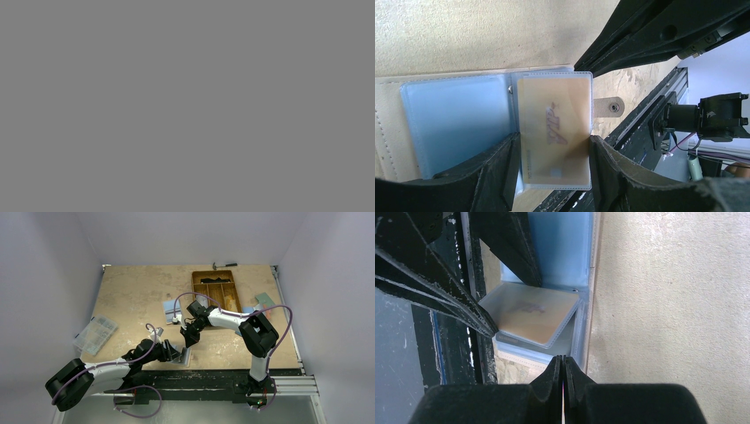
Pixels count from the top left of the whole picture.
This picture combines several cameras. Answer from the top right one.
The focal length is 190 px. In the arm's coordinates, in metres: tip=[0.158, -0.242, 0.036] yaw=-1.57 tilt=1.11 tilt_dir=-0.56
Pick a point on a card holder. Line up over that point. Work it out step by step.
Card holder: at (454, 119)
Where the gripper would land: (555, 138)
Error right in the image ~ -0.063 m
Error up in the image ~ 0.015 m
Image right, in the arm's axes = (cos(yaw), sin(yaw)) = (cos(-1.57), sin(-1.57)) = (0.001, -1.000)
Image up, in the arm's axes = (-sin(yaw), cos(yaw)) = (1.000, 0.001)
Move = error right * image right + error up * image up = -0.063 * (0.001, -1.000) + 0.015 * (1.000, 0.001) = (0.015, 0.063) m
Target = tip + move = (0.158, -0.242) + (0.015, 0.063) = (0.173, -0.179) m
Length of the move = sqrt(0.015**2 + 0.063**2) = 0.065 m
Lined up before the move (within 0.02 m)? 0.065 >= 0.02, so no
